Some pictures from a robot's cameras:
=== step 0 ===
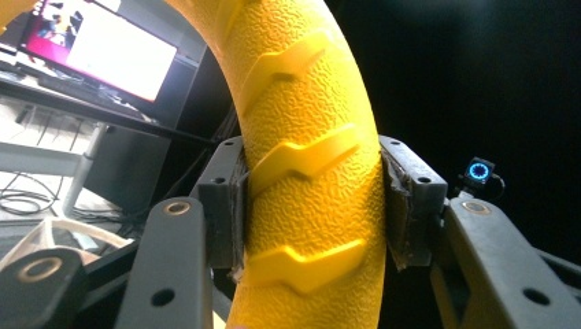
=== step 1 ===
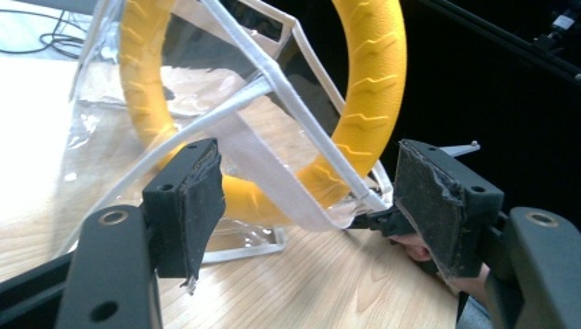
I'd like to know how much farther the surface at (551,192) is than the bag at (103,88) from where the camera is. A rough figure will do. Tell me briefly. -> The surface at (551,192) is 0.66 metres farther back.
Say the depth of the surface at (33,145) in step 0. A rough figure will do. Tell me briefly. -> It's about 1.52 metres away.
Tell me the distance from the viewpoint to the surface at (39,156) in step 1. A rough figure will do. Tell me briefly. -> Maybe 0.27 metres.
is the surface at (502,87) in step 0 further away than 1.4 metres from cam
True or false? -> False
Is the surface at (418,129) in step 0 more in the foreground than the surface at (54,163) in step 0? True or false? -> True
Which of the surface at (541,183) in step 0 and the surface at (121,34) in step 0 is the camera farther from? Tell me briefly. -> The surface at (121,34) in step 0.
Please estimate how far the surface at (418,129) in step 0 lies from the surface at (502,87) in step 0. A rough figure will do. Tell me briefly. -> Straight line: 0.30 metres.
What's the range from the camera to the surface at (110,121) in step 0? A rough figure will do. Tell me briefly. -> Roughly 1.06 metres.
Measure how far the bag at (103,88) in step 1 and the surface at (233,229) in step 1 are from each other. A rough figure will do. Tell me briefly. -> approx 0.23 metres
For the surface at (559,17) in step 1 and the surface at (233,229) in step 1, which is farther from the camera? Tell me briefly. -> It's the surface at (559,17) in step 1.
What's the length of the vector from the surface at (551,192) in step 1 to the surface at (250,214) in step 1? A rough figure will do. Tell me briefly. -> ~1.22 metres
